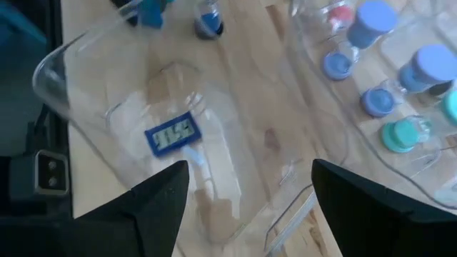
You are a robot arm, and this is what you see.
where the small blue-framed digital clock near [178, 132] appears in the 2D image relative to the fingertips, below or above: above
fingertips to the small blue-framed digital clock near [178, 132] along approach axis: 0.17 meters
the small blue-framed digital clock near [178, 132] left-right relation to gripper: left
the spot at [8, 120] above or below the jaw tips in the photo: above
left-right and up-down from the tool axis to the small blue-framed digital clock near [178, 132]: 0.08 meters to the left, then 0.05 meters down
